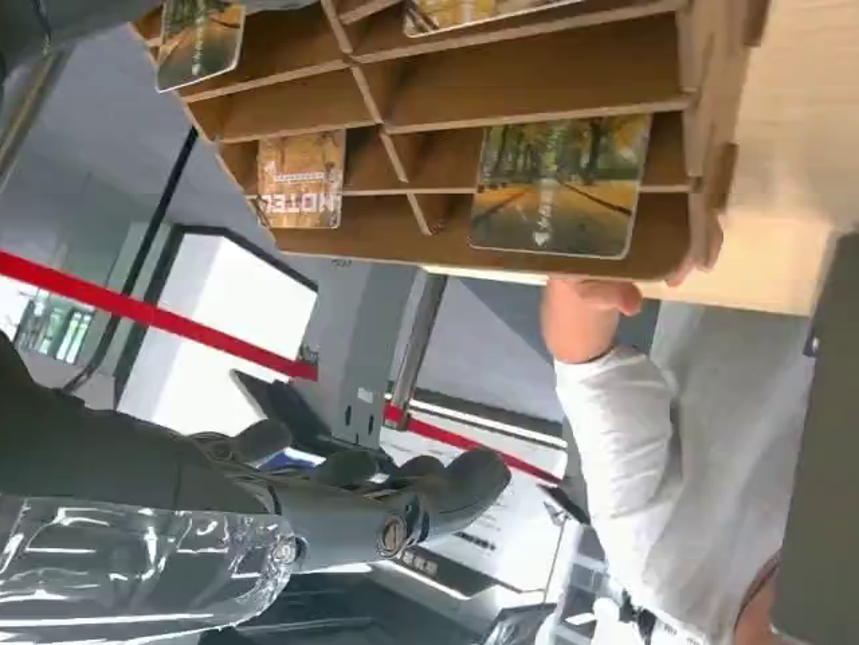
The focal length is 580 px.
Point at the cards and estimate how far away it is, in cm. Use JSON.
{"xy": [561, 203], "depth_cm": 18.1}
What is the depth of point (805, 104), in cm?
26.1
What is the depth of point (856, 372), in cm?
30.2
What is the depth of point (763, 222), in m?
0.37
